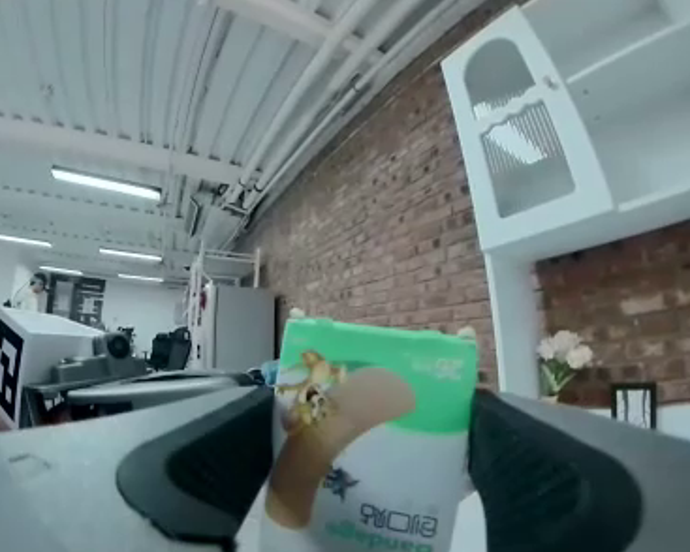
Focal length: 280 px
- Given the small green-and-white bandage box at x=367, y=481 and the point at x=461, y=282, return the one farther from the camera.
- the point at x=461, y=282
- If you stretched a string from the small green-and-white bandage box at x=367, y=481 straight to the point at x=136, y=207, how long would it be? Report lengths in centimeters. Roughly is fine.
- 548 cm
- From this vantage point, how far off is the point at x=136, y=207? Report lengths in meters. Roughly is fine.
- 4.15 m
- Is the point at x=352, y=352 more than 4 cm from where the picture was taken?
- yes
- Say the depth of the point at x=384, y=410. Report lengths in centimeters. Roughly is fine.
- 9 cm
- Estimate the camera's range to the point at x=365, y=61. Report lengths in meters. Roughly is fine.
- 1.48 m
